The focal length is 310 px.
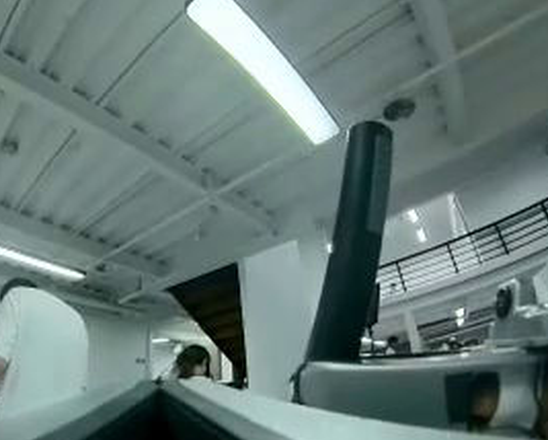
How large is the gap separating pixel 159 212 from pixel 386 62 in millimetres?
2278

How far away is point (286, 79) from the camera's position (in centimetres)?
153.9

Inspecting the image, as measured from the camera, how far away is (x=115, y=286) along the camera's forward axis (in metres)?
3.850

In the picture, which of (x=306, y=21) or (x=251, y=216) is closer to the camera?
(x=306, y=21)

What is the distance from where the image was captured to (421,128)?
255.9cm

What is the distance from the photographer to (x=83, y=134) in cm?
186.3

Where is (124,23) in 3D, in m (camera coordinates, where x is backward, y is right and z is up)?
(-1.336, -0.704, 1.056)

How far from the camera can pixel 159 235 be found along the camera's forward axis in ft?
10.683

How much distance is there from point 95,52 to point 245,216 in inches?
72.17

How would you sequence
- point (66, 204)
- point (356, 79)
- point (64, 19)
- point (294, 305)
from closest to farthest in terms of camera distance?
point (64, 19), point (356, 79), point (66, 204), point (294, 305)

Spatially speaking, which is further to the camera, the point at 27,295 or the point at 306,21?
the point at 306,21

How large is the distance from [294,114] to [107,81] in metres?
1.122

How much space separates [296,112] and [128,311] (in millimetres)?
3753

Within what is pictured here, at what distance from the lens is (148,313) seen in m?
4.333

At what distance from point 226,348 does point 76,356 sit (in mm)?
3826

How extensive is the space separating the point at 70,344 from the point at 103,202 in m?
1.960

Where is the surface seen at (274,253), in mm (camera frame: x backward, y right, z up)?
(-3500, 7, -371)

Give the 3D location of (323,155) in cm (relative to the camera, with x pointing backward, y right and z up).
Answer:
(-263.9, 41.2, 52.3)

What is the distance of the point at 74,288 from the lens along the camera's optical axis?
3548 millimetres

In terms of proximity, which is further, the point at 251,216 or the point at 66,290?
the point at 66,290

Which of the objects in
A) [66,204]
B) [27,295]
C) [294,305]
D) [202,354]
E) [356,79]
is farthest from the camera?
[294,305]

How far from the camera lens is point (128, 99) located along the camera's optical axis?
1.737 m

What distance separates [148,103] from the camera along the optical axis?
5.950 ft
